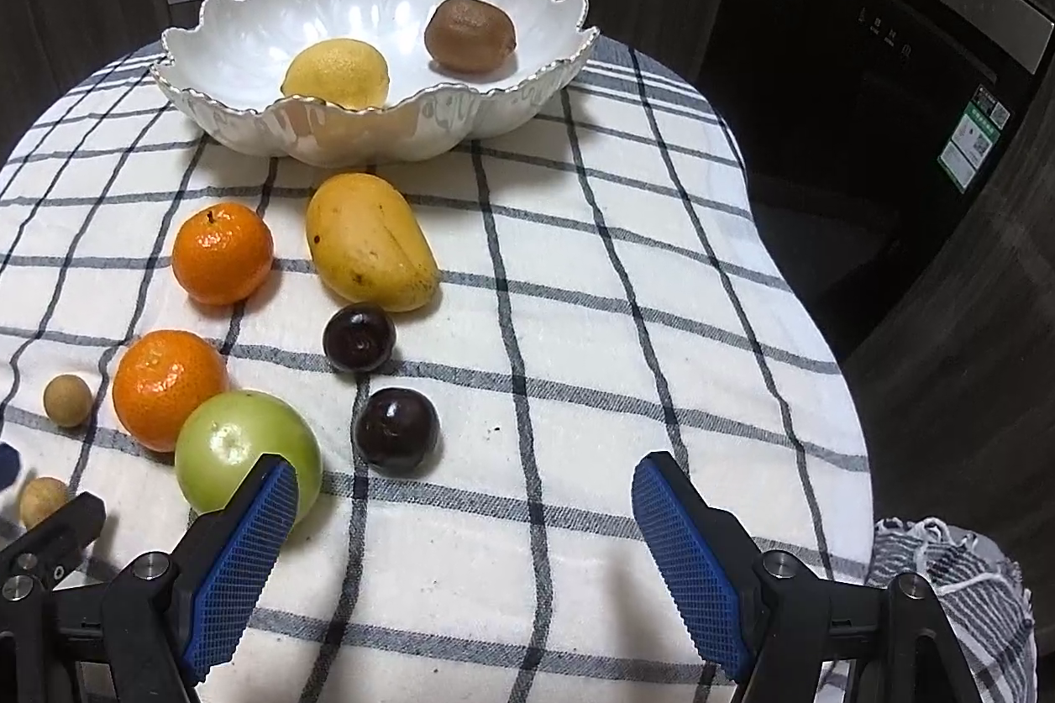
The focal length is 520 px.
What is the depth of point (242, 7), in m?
0.320
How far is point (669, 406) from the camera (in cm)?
19.3
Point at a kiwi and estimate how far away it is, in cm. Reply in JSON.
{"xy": [472, 38], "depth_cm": 30.3}
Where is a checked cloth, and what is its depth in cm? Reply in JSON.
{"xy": [467, 648], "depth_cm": 13.7}
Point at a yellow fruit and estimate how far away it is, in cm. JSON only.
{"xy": [364, 238], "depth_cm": 20.2}
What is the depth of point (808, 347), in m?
0.215
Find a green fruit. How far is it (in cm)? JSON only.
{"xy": [225, 436], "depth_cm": 13.4}
